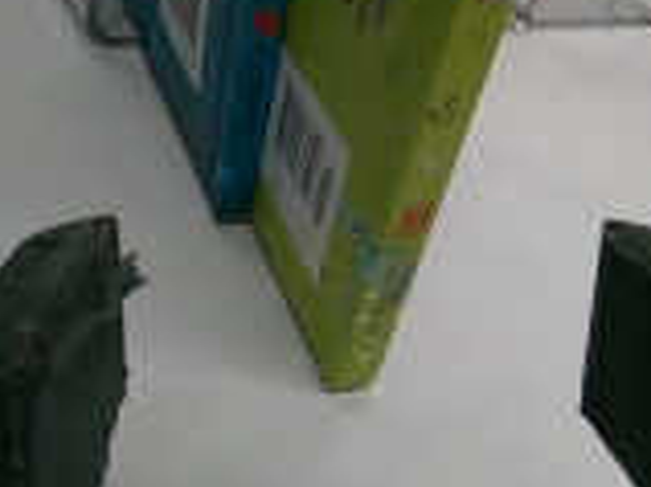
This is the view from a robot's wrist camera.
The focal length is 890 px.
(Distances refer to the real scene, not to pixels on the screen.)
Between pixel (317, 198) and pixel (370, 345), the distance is 2.8 centimetres.
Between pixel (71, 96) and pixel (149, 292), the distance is 6.9 centimetres.
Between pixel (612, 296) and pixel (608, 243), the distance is 0.6 centimetres.
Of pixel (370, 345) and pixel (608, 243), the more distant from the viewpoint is pixel (370, 345).
